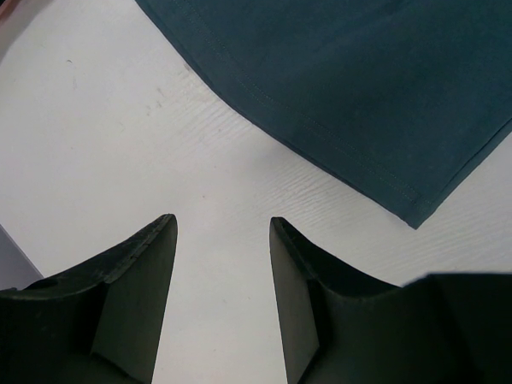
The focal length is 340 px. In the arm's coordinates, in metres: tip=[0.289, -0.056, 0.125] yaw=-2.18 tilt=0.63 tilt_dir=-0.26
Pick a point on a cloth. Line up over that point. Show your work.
Cloth: at (378, 75)
Going straight down, the gripper lands at: (265, 165)
Gap right in the picture: about 0.072 m
Gap up in the picture: about 0.065 m
Picture right, in the arm's axes = (cos(yaw), sin(yaw)) = (cos(-2.18), sin(-2.18)) = (-0.572, -0.820)
Picture up, in the arm's axes = (-sin(yaw), cos(yaw)) = (0.820, -0.572)
Move = gap right * picture right + gap up * picture up = 0.072 * (-0.572, -0.820) + 0.065 * (0.820, -0.572) = (0.012, -0.096) m
Goal = tip + move = (0.289, -0.056) + (0.012, -0.096) = (0.301, -0.152) m
Length of the move = sqrt(0.012^2 + (-0.096)^2) = 0.097 m
Lined up before the move (within 0.02 m)? 0.097 >= 0.02, so no
